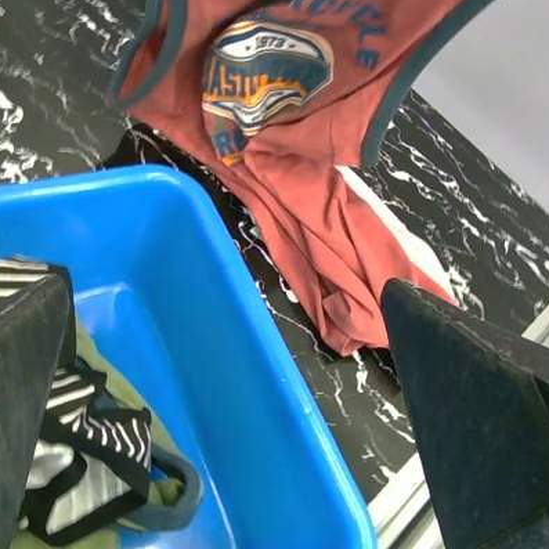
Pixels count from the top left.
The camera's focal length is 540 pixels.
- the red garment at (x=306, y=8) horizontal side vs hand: right
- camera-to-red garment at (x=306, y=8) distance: 433 mm
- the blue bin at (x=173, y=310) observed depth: 436 mm
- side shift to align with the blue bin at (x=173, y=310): 49 mm left
